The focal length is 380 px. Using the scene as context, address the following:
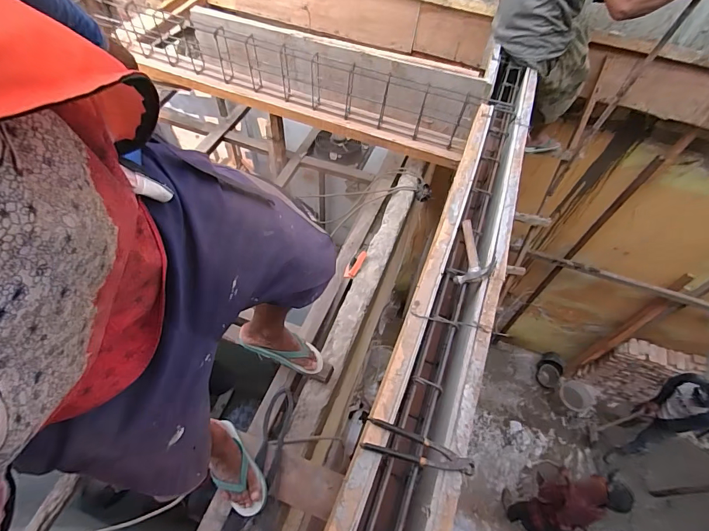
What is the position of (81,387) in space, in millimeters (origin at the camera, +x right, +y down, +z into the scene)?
(-305, 137, 426)

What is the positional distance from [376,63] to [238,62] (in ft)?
2.239

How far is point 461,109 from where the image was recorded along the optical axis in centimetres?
156.3

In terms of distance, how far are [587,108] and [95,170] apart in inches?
97.27

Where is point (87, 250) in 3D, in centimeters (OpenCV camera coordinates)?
(-17.7, -1.0, 25.4)

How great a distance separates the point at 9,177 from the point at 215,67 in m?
1.976

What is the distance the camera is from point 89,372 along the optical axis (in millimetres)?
431

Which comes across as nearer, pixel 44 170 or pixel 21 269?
pixel 21 269

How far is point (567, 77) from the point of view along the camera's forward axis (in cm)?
173.9

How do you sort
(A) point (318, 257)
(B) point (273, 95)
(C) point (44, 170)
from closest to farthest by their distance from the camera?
(C) point (44, 170) → (A) point (318, 257) → (B) point (273, 95)

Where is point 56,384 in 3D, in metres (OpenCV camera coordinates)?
(-0.207, 0.083, 0.265)

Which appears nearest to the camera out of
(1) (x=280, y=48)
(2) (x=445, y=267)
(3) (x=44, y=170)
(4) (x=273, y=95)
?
(3) (x=44, y=170)

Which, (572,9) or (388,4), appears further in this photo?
(388,4)

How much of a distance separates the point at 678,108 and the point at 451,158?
1.387 meters

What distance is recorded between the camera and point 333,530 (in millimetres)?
663

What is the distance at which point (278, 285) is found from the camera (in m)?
0.667

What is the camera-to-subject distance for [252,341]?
1.070 metres

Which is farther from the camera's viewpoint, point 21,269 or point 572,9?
point 572,9

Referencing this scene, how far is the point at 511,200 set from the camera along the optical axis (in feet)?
3.920

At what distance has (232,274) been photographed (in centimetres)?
58.3

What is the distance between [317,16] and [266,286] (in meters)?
2.192

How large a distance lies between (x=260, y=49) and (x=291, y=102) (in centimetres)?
24.9

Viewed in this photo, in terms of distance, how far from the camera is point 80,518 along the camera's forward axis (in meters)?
2.008
